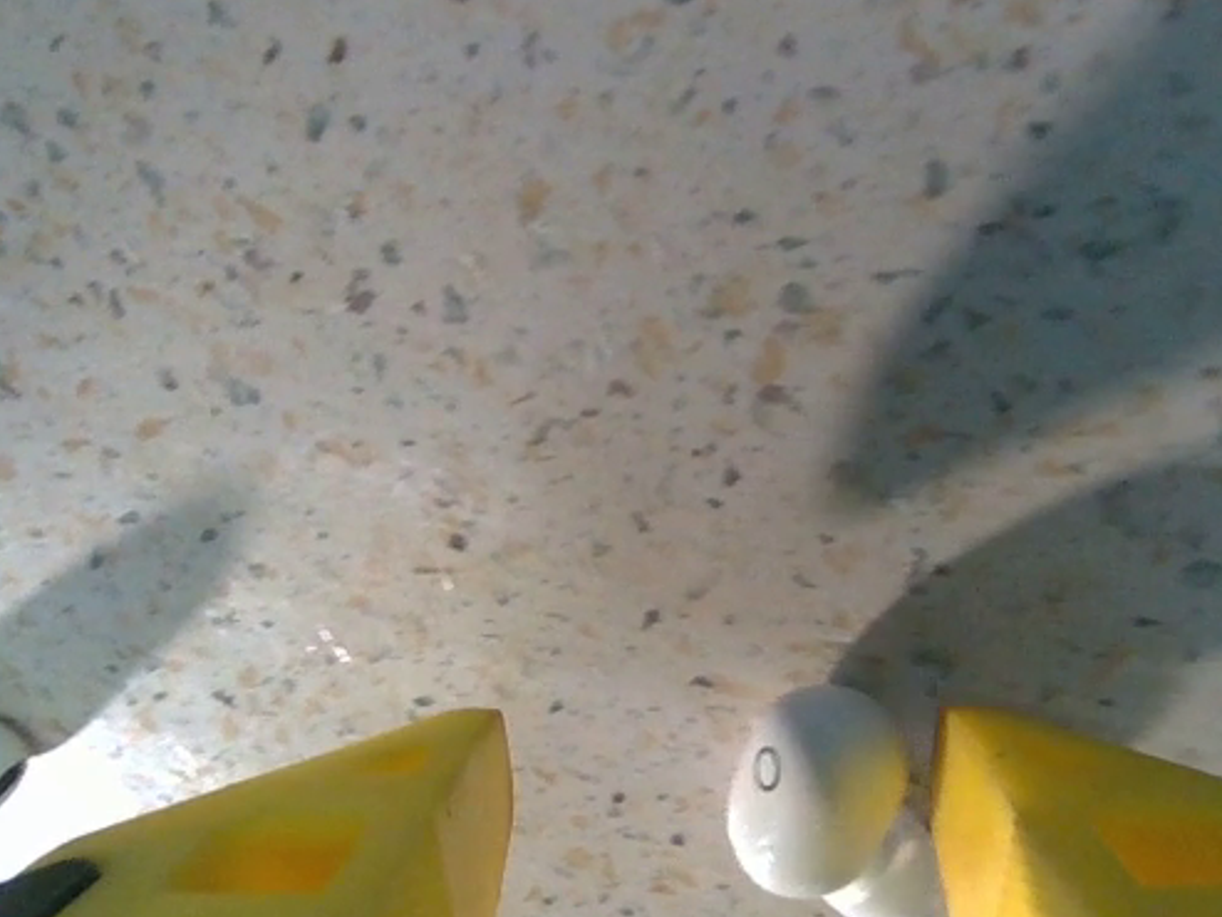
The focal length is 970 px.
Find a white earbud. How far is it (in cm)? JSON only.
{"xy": [819, 821], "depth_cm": 8.7}
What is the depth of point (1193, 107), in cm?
7.6
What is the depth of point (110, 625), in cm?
11.5
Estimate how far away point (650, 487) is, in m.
0.096
